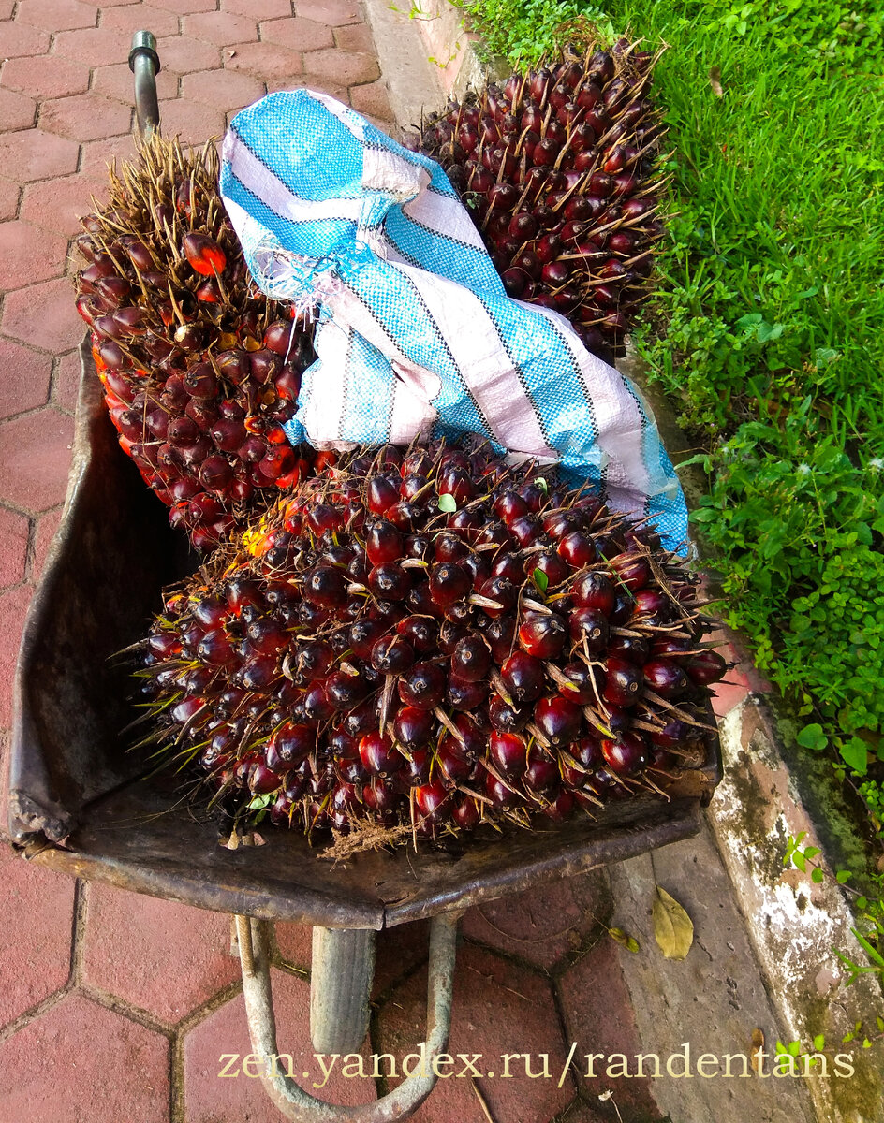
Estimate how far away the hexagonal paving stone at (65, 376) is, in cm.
278.9
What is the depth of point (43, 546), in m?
2.447
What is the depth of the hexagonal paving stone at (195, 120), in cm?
374.6
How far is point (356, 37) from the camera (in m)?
4.461
